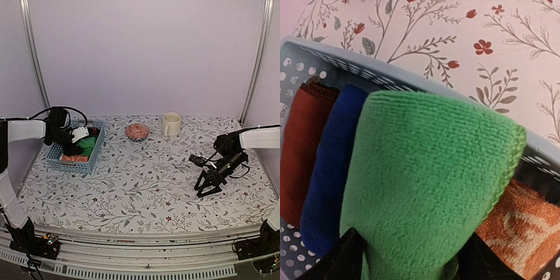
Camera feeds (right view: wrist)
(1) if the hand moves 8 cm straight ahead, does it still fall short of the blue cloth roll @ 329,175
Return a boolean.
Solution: False
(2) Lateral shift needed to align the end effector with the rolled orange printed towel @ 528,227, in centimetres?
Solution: Right by 6.0 cm
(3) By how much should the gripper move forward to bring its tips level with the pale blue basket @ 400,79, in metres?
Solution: Approx. 0.030 m
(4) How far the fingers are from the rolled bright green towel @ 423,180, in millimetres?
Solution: Approx. 45 mm
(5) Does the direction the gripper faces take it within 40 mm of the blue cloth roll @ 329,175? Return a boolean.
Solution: False
